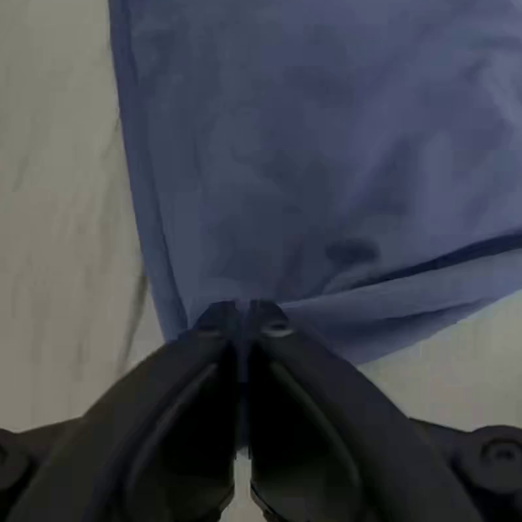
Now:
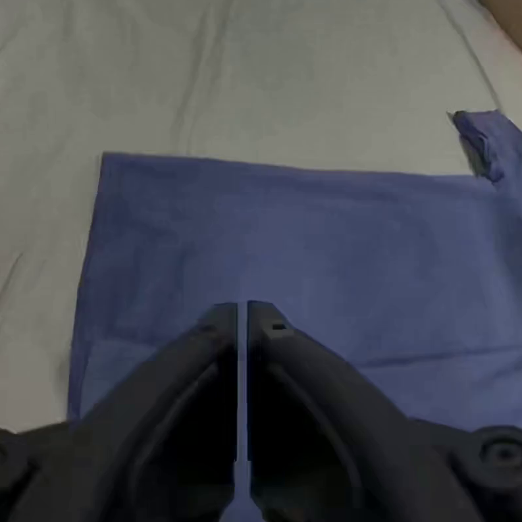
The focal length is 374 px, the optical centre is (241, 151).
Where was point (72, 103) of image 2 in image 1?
out of view
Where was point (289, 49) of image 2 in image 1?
out of view
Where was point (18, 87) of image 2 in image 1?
out of view
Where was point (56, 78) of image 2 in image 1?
out of view
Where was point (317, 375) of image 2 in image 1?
on the gripper
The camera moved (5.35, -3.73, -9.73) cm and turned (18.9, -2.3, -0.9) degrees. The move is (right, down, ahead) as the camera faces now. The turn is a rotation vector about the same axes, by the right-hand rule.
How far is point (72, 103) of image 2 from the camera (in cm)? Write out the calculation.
Same point in image 1: out of view, so can't triangulate
Depth ≈ 34.5 cm
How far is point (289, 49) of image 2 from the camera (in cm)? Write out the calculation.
Same point in image 1: out of view, so can't triangulate
Depth ≈ 49.3 cm
